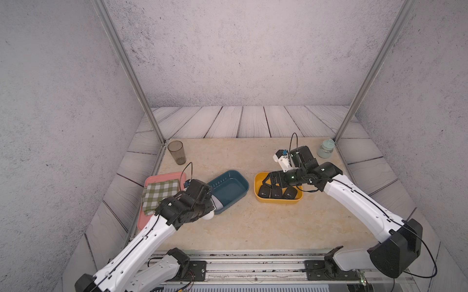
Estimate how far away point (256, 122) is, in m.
1.174
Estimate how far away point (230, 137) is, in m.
1.269
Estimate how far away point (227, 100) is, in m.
1.059
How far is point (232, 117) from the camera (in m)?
1.145
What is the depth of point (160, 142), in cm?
125.6
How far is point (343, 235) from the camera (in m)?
0.840
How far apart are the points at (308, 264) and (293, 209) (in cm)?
24.3
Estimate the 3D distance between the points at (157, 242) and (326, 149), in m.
0.985
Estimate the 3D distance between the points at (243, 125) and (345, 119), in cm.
63.3
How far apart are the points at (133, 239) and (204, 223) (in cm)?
45.9
